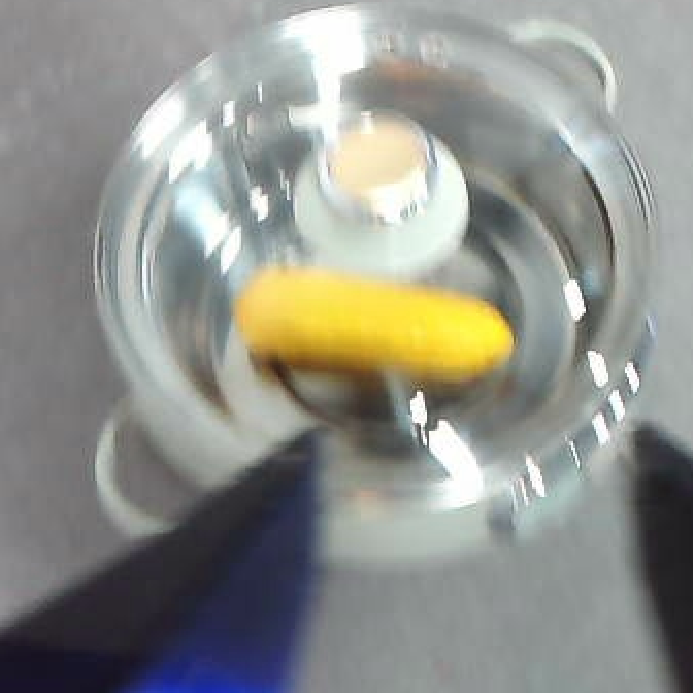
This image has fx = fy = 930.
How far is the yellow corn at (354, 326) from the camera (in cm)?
45.2
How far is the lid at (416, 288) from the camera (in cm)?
39.6
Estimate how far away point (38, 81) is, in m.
0.609
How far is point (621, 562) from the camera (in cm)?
48.5
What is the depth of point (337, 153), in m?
0.358
